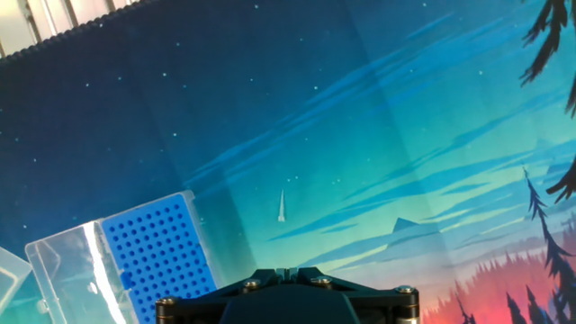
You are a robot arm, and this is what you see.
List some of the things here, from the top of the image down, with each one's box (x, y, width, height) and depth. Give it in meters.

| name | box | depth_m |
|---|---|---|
| clear plastic container | [26, 191, 190, 133] | 0.406 |
| blue pipette tip box | [101, 191, 116, 132] | 0.376 |
| clear plastic container | [0, 248, 32, 67] | 0.391 |

